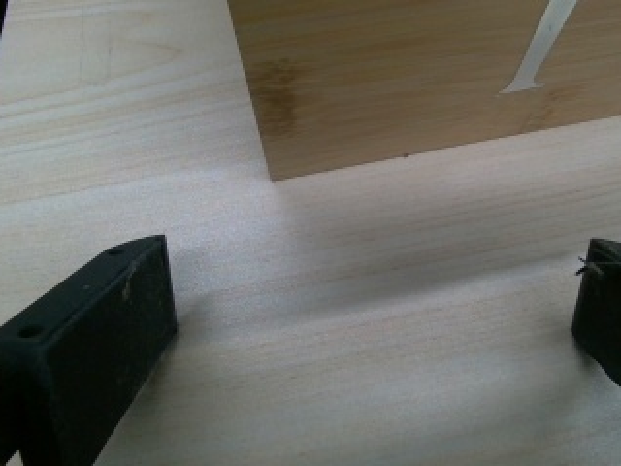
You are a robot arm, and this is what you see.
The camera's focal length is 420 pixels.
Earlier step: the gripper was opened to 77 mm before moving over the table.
### How far do you reckon the surface at [280, 183] is from the point at [495, 78] (millimetres)?
59 mm.

### How far is the point at [495, 78] beyond the surface at [94, 366] as seen from the camera (millimetres)?
29 mm.

### Which one is deeper in the image, the surface at [280, 183] or the surface at [231, 430]?
The surface at [280, 183].

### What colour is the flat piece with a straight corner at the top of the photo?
It is a warm light brown with a white or pale grey marking.

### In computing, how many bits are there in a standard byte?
Eight bits

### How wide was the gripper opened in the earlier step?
The gripper was opened to 77 mm.

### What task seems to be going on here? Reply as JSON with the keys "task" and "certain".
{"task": "a gripper is positioned over a wooden surface near a flat brown wood-look piece, perhaps to handle it", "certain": false}

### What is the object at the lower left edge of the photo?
A black gripper finger

